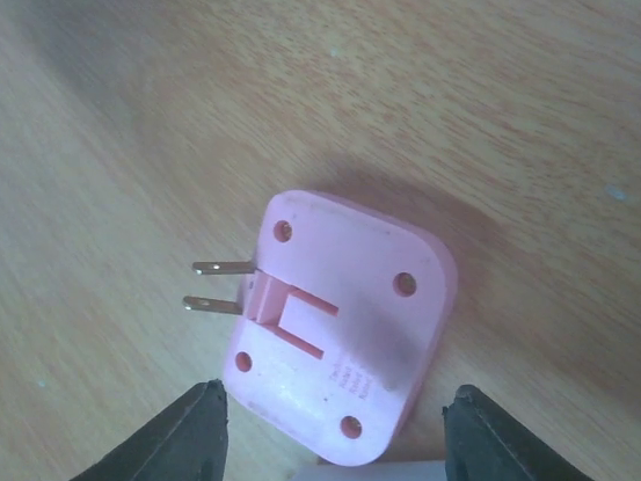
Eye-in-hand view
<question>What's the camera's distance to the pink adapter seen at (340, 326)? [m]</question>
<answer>It's roughly 0.115 m from the lens.</answer>
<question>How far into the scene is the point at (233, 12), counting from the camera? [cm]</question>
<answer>14.6 cm or so.</answer>
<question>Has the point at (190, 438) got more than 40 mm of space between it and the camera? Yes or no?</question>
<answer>yes</answer>
